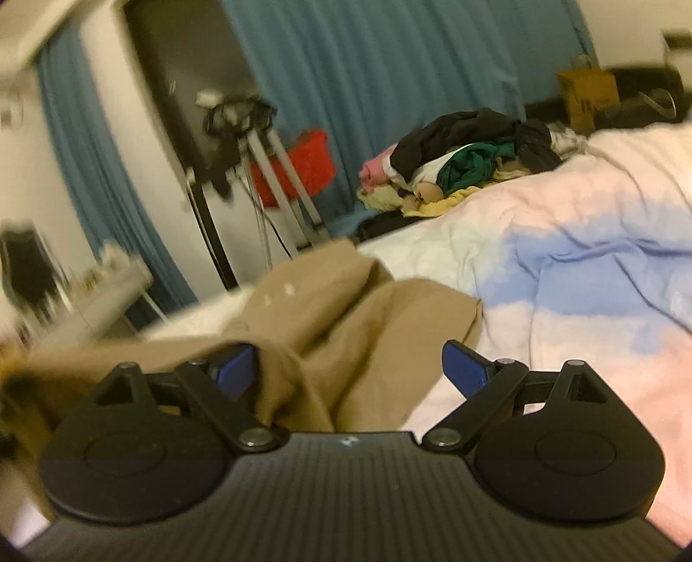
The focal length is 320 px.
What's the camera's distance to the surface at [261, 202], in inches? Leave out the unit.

41.4

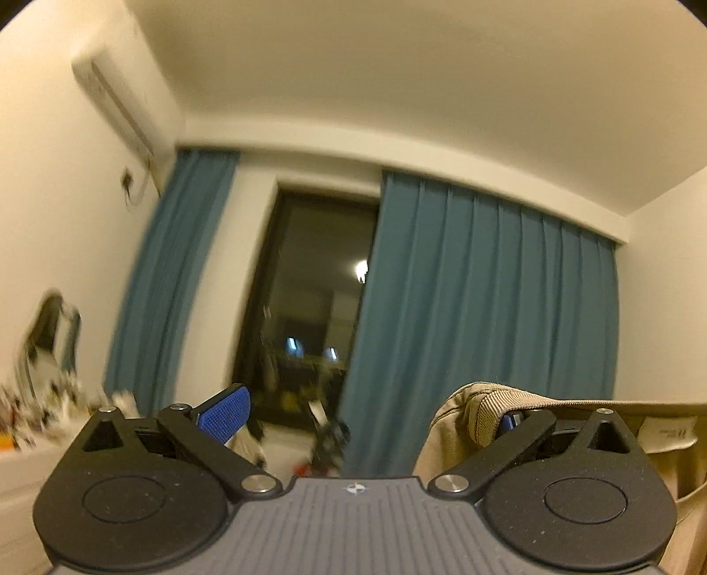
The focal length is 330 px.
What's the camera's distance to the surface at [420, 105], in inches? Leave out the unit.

57.2

